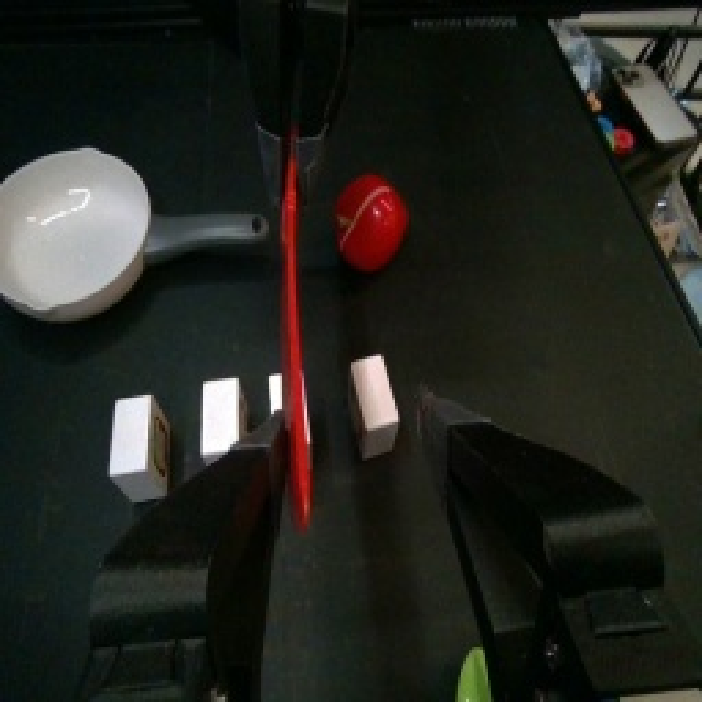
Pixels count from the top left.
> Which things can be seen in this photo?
A white pan with a grey handle, a red rounded object, a thin red object, small pale blocks, part of a green object and black grippers are in view.
> Which one is deeper in the image, point x=437, y=547 or the point located at x=207, y=228?
point located at x=207, y=228
> Nearer to camera: point x=94, y=330, or point x=132, y=160?
point x=94, y=330
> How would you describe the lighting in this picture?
The lighting is fairly dim, with bright reflections on the shiny surfaces.
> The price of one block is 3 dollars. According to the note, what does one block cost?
3 dollars
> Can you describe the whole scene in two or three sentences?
Black gripper jaws reach over a dark tabletop, and another dark gripper at the top holds a thin red object. A white pan with a grey handle, a shiny red rounded object and a row of small pale blocks are on the table. Some assorted clutter is visible past the table's edge at the right.
